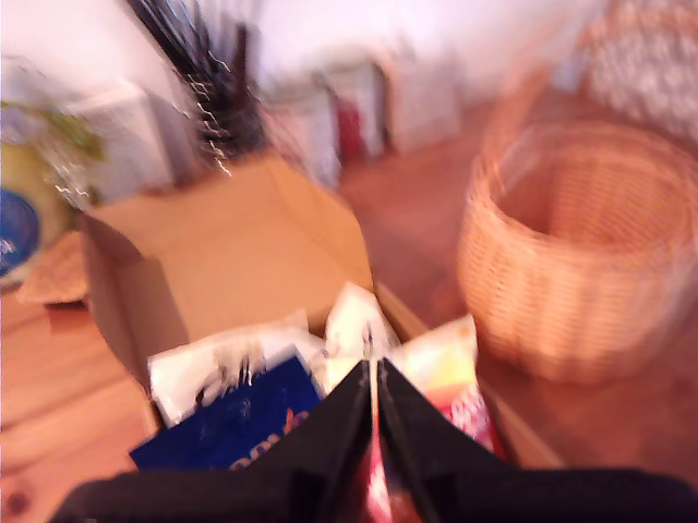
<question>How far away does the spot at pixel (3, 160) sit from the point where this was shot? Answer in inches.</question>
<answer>Estimated at 18.7 in.</answer>
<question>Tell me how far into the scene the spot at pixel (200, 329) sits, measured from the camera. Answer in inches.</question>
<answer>The depth is 15.9 in.</answer>
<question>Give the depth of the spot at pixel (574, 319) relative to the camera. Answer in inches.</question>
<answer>Estimated at 14.4 in.</answer>
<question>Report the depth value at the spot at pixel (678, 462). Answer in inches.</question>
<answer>Estimated at 13.2 in.</answer>
